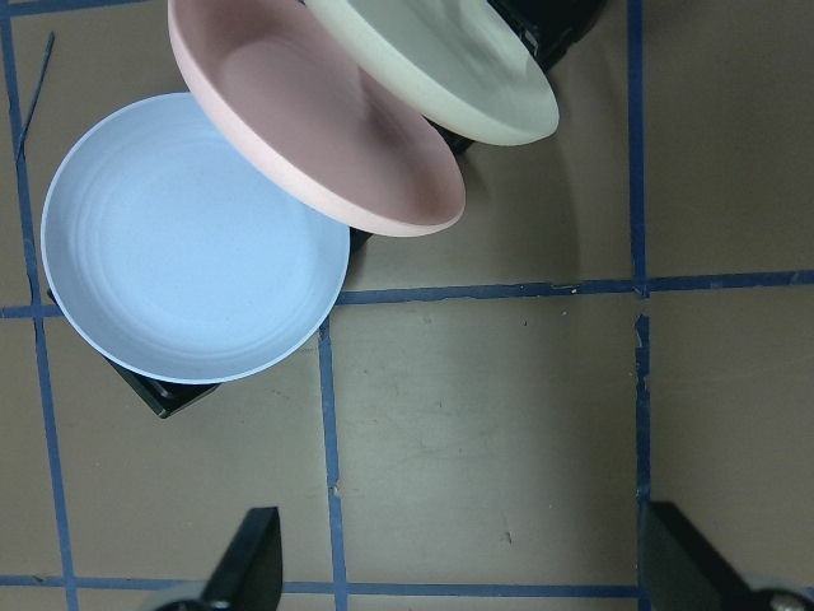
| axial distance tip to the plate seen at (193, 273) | 29.0 centimeters |
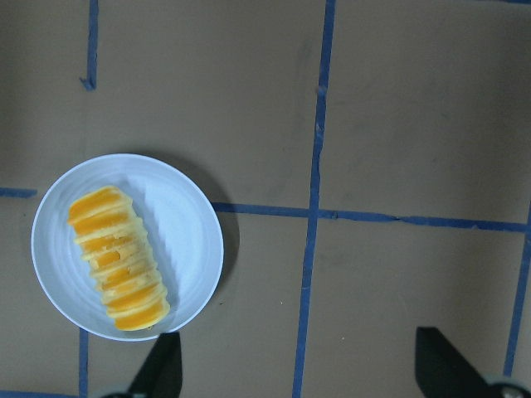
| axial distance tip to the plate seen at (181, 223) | 25.9 centimeters |
